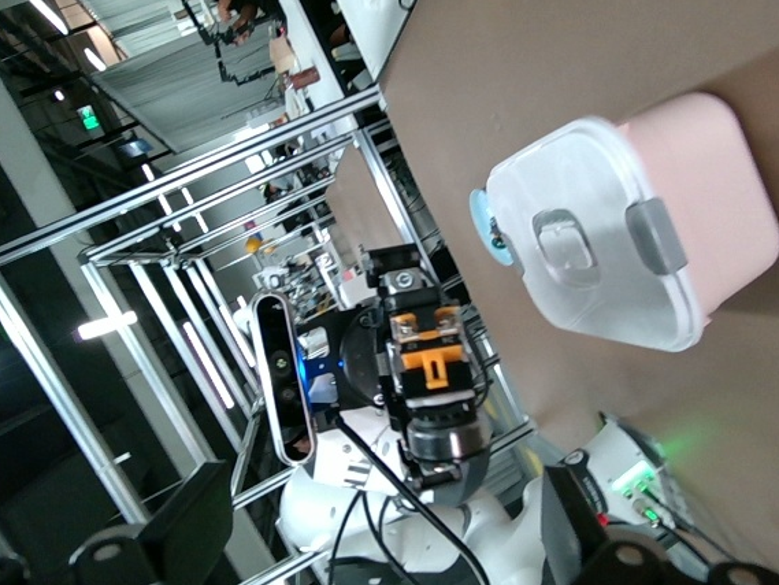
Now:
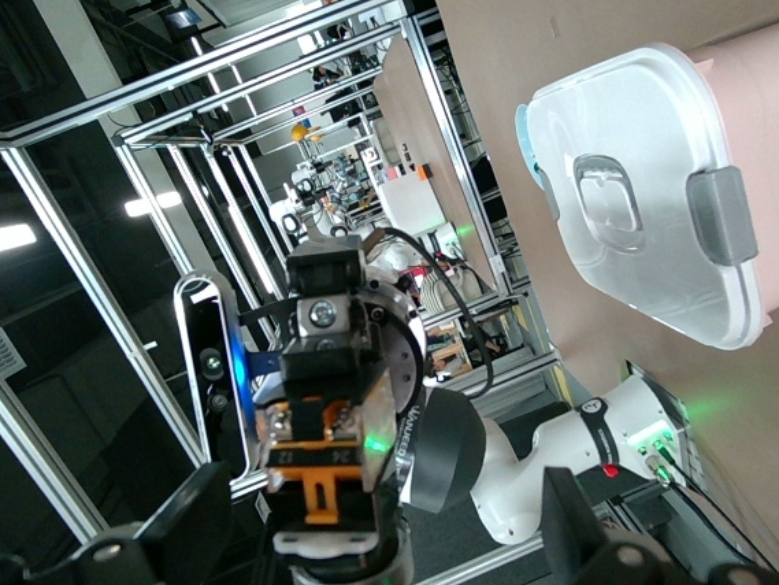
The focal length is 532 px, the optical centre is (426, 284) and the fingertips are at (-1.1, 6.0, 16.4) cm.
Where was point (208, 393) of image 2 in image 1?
[278, 390]
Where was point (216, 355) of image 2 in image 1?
[284, 356]
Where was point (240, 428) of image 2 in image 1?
[305, 418]
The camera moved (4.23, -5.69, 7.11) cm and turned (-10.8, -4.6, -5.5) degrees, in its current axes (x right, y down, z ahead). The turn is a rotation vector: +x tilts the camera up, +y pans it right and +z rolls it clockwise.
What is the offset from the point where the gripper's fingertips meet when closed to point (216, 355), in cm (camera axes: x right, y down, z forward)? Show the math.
Match in image 1: (284, 356)
Lens distortion: small
Corrected for the turn = (284, 356) rotated by (10.8, 4.6, 5.5) degrees = (328, 243)
Parallax in x = 328 - 216 = 112 px
Pixels from centre = 328 - 426 = -98 px
Depth = (focal length × move right - pixels from centre × move ahead) / parallax = (532 × 4.23 - (-98) × 7.11) / 112 = (2250.36 - (-696.78)) / 112 = 2947.14 / 112 = 26.3 cm
Right of the camera = (x - centre x) × depth / focal length = (216 - 426) × 26.3 / 532 = -10.4 cm
Down from the camera = (y - centre y) × depth / focal length = (355 - 284) × 26.3 / 532 = 3.5 cm
Offset = (right, down, depth) - fingertips = (-10.4, 3.5, 26.3) - (-1.1, 6.0, 16.4) = (-9.3, -2.5, 9.9) cm
Would the fingertips close on that exact spot? no
